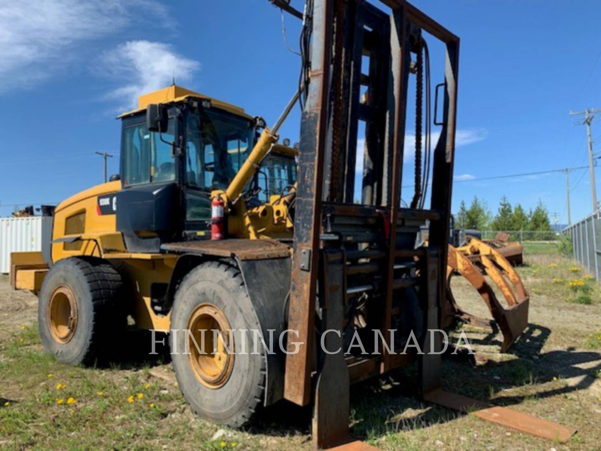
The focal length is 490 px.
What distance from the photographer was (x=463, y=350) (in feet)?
18.4

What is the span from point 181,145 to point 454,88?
2796 mm

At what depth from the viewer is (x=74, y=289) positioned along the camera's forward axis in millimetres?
5449

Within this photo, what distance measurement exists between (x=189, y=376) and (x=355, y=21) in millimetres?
3283

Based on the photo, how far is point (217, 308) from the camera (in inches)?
152

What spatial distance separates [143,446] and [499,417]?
2.73 metres

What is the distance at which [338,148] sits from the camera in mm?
3930

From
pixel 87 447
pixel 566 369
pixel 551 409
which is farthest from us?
pixel 566 369

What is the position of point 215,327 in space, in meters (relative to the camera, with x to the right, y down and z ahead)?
(-0.72, 0.87, 4.16)

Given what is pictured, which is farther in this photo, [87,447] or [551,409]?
[551,409]

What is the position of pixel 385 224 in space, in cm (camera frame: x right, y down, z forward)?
(70, -1, 404)

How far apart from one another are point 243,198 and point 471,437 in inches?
116

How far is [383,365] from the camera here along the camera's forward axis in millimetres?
4055

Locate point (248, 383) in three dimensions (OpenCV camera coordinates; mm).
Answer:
(-371, 1140, 3533)

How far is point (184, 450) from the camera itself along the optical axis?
3.42 metres

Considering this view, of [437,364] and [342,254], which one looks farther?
[437,364]

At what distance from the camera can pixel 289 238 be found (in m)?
5.00

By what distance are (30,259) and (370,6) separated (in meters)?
6.11

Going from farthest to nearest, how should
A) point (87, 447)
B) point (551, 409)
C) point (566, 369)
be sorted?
1. point (566, 369)
2. point (551, 409)
3. point (87, 447)

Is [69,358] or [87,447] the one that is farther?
[69,358]

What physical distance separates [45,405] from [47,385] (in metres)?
0.59

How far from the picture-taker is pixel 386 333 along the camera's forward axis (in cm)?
403

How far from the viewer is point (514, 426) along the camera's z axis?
3.74m
